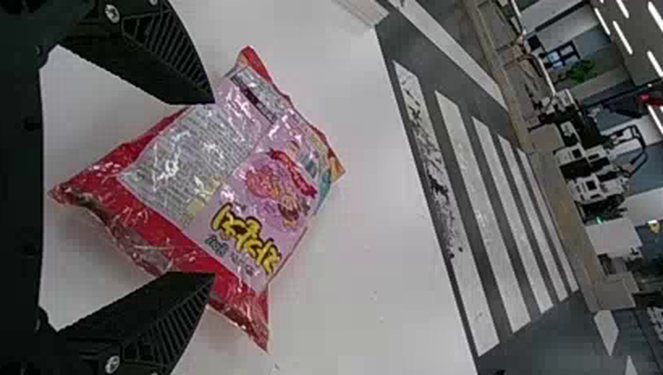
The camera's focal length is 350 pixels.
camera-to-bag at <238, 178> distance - 0.29 m
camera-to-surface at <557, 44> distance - 13.10 m
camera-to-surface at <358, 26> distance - 0.70 m
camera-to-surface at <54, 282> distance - 0.22 m
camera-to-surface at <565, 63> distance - 12.88 m
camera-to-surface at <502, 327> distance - 2.59 m
